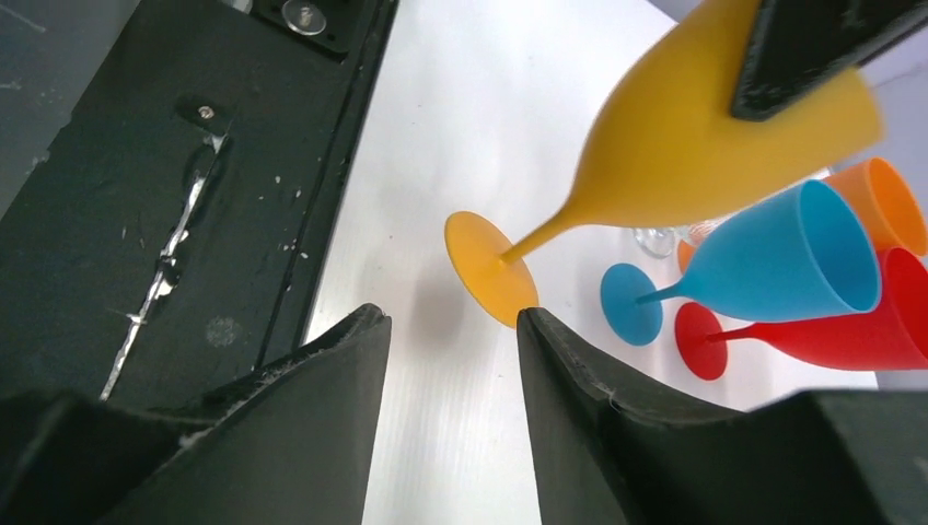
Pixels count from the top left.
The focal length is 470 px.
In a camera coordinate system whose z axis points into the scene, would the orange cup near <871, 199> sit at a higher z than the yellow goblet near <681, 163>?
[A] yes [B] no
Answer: [A]
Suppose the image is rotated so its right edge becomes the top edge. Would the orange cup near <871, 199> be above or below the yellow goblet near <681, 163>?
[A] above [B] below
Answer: [A]
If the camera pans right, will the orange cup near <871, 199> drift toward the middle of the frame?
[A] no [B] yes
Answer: [B]
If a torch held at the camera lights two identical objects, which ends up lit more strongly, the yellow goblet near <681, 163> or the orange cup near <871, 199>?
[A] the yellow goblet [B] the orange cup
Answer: [A]
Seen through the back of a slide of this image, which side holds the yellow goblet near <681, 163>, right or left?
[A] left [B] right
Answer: [A]
